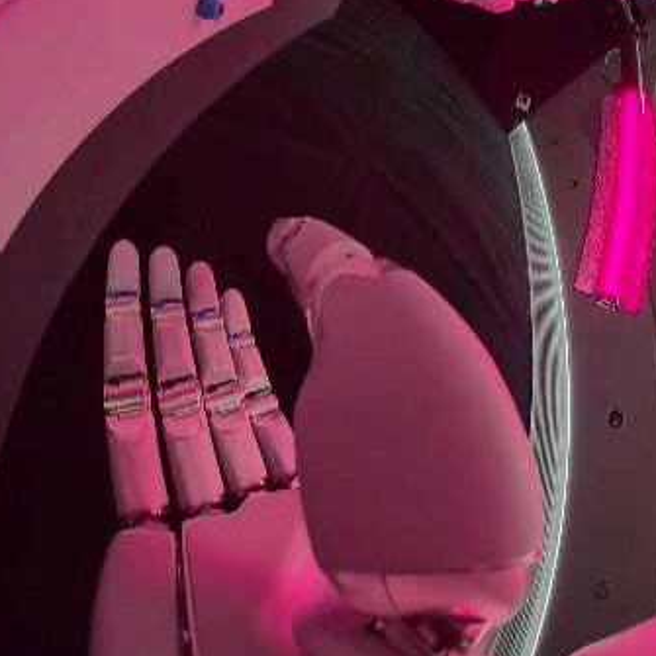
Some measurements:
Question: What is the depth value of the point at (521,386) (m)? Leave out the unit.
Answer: 1.3

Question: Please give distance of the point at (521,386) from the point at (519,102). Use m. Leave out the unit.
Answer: 2.4

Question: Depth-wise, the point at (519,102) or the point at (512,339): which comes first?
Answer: point at (512,339)

